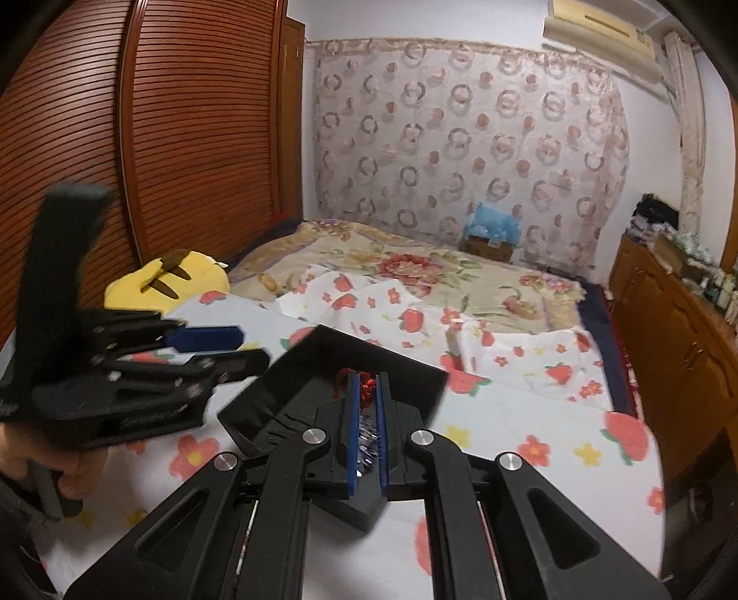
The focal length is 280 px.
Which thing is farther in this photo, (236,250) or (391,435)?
(236,250)

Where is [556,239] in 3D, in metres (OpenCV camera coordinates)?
(1.302, -0.496, 1.595)

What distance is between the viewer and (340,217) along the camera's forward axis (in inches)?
88.05

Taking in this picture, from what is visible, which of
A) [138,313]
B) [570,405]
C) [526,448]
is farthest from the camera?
[570,405]

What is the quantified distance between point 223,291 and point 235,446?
1.875ft

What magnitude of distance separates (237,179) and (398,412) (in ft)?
3.85

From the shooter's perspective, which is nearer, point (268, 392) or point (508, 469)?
point (508, 469)

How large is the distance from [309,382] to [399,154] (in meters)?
1.94

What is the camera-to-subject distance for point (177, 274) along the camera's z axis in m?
0.60

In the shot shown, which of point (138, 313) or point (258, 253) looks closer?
point (138, 313)

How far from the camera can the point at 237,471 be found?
63 millimetres

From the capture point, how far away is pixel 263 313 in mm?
373

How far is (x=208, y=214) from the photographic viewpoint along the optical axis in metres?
0.90

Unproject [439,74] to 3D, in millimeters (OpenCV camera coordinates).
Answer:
(482, -1586, 1357)

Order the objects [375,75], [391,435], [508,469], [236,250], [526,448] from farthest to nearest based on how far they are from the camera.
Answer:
1. [375,75]
2. [236,250]
3. [526,448]
4. [391,435]
5. [508,469]

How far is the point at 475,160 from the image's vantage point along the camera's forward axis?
5.326ft

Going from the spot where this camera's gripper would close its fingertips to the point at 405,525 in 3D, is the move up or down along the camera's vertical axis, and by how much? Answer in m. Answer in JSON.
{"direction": "down", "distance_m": 0.117}

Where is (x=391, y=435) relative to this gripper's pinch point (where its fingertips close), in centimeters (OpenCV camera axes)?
(0.6, 0.2, -4.7)

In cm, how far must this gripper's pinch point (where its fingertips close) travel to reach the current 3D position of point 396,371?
10.8

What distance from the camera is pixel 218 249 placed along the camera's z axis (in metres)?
1.00

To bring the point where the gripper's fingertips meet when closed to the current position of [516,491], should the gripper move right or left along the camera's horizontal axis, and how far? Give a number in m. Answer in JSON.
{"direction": "right", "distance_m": 0.036}

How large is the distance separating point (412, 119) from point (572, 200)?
1.22 metres

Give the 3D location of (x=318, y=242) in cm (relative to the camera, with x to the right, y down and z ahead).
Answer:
(-22.1, -30.8, 122.5)

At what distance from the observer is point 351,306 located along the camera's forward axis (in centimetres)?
73.6

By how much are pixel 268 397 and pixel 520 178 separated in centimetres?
198.4

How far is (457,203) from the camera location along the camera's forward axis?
1830mm

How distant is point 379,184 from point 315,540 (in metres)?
2.13
